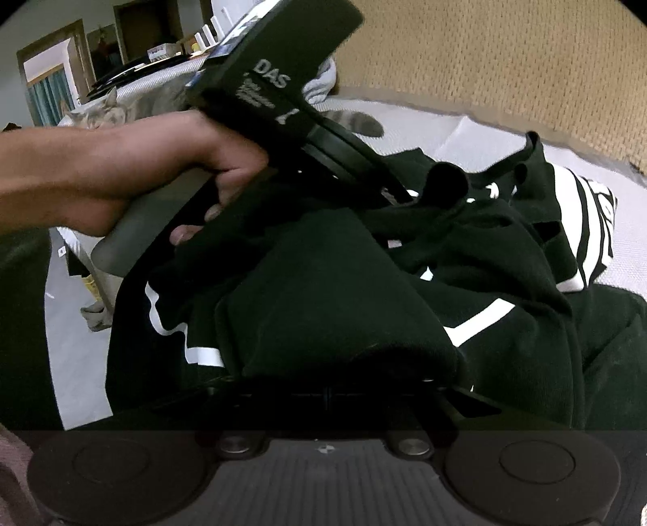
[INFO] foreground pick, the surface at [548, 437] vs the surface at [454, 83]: surface at [548, 437]
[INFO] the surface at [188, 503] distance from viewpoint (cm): 3.6
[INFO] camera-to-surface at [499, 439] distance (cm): 5.1
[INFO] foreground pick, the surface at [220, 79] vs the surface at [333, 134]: surface at [220, 79]
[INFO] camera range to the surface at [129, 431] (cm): 5.1
